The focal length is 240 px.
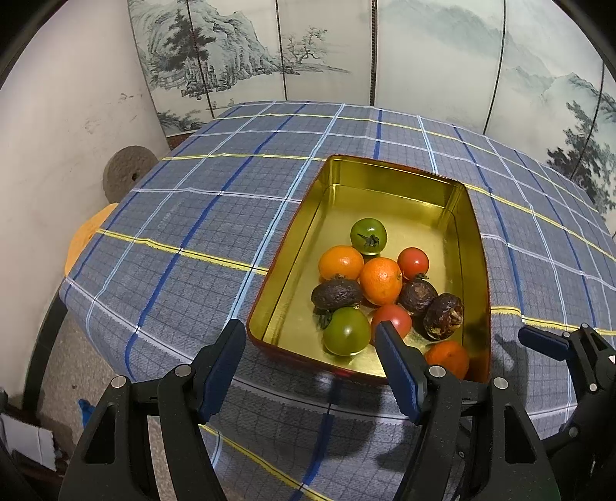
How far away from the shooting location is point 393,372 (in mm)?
84

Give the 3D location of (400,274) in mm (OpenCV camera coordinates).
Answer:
(78, 12, 189)

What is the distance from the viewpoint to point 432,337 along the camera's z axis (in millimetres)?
169

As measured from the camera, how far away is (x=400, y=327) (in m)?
0.165

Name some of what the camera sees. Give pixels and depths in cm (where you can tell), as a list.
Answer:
- tin (469, 231): 21.1 cm
- woven blue-grey plaid cloth (192, 215): 29.4 cm
- painted folding screen (423, 58)

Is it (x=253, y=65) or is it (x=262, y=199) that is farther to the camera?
(x=253, y=65)

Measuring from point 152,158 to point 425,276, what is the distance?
5.774ft

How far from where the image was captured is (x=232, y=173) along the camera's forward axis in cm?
34.9

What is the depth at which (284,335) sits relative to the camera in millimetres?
193

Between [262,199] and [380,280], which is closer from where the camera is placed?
[380,280]

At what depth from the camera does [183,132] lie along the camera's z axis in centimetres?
131.6

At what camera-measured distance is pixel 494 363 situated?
0.510 feet

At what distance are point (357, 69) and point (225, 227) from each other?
0.878 m

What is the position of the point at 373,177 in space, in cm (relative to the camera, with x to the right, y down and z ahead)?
(8.3, -10.7, 28.3)

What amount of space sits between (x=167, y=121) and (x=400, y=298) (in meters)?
1.823

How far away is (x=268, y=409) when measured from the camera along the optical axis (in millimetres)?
155

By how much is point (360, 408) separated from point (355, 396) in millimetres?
11

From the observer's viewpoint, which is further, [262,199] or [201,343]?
[262,199]
